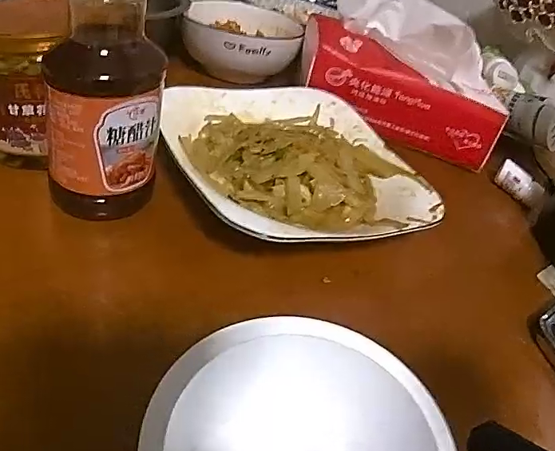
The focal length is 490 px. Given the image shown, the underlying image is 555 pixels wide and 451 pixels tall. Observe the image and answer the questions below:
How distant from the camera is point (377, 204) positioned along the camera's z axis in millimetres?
327

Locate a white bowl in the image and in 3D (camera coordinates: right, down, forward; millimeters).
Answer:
(239,41), at (-23, -156, 394)

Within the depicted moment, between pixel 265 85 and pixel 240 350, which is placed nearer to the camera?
pixel 240 350

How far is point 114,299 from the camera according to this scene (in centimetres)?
22.6

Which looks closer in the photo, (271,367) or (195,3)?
(271,367)

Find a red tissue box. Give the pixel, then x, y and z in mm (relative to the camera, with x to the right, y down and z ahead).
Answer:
(400,89), at (106, -116, 392)

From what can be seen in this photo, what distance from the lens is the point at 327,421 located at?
0.176m

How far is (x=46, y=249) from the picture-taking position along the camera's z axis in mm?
239

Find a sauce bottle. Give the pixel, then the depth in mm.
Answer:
(104,96), 216 mm

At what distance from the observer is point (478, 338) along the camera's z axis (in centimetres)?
28.3

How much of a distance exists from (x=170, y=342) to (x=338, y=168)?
178 millimetres

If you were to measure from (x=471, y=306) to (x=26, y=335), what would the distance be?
0.865 feet

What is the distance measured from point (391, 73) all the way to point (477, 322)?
0.207m

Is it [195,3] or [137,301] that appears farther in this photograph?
[195,3]

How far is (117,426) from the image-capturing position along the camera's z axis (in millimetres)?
177

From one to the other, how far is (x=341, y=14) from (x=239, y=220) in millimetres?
252

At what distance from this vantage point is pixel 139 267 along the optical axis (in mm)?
247

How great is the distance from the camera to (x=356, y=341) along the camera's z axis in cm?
17.7

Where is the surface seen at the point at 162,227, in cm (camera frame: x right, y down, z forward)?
(-6.4, 0.1, 27.3)

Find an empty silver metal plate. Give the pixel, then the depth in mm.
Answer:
(299, 424), 174 mm

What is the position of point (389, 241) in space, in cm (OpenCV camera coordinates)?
(7.5, 0.8, 32.3)
